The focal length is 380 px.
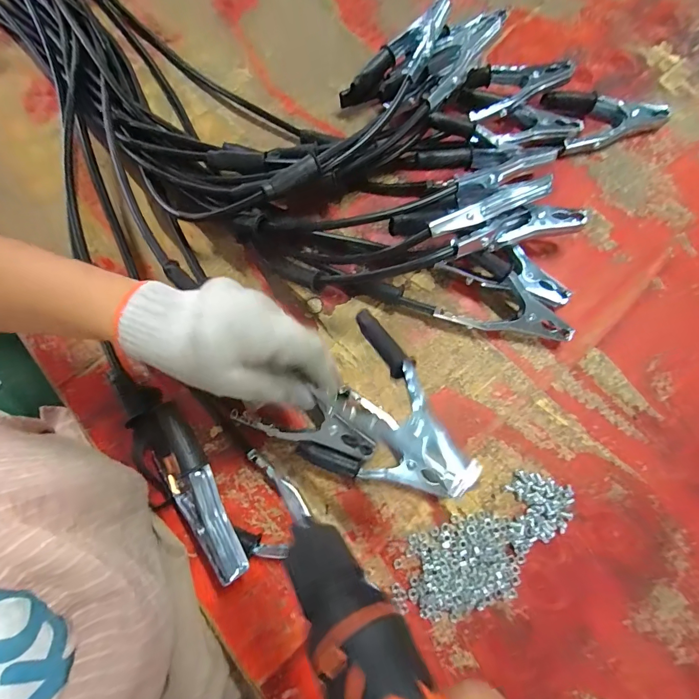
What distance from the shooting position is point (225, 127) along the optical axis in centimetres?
48.6

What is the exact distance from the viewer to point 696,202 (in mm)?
440

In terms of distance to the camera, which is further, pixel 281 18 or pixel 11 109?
pixel 281 18

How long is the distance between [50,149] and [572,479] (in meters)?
0.696

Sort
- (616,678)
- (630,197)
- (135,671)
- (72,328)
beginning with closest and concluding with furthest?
1. (135,671)
2. (72,328)
3. (616,678)
4. (630,197)

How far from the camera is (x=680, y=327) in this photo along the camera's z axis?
1.292ft

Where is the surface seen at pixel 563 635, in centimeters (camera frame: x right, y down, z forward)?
(18.1, 24.2, 32.0)

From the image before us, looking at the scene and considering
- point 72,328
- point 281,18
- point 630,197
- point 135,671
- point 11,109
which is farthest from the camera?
point 281,18

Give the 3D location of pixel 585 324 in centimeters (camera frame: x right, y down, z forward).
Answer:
(24.9, -2.7, 39.9)

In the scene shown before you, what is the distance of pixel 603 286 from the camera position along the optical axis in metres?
0.415

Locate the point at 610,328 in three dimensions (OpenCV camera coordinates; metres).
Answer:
(0.274, -0.022, 0.398)

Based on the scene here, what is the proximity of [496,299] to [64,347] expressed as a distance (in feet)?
1.492

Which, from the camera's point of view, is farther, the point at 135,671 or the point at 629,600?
the point at 629,600

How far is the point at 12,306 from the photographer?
24.8 cm

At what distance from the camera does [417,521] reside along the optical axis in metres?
0.344

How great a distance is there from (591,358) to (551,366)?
0.044 metres

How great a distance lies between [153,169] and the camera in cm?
41.2

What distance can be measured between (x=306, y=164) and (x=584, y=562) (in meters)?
0.444

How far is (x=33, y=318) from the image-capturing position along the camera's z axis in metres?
0.255

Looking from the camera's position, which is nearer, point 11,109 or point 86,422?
point 86,422

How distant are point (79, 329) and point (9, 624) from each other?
0.172 metres

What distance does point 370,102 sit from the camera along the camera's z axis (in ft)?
1.551

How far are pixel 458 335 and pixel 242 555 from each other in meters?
0.284
